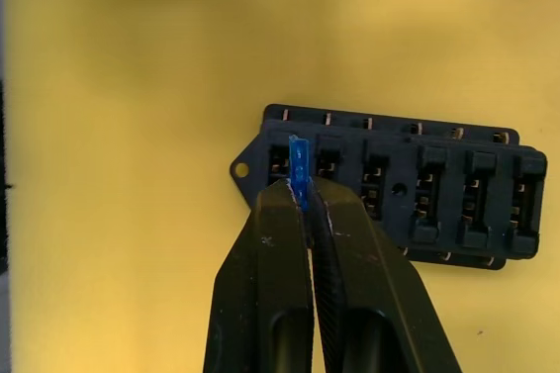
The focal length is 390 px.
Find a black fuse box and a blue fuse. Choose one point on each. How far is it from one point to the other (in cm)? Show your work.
Black fuse box: pixel (453, 190), depth ≈ 11.7 cm
Blue fuse: pixel (299, 145), depth ≈ 10.4 cm
Difference across the image ≈ 5.0 cm
Depth difference = 11.7 - 10.4 = 1.3 cm
Total distance = √(difference across the image² + depth difference²) = √(5.0² + 1.3²) = 5.2 cm
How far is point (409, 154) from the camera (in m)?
0.120
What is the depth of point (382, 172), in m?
0.121
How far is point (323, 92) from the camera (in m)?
0.141
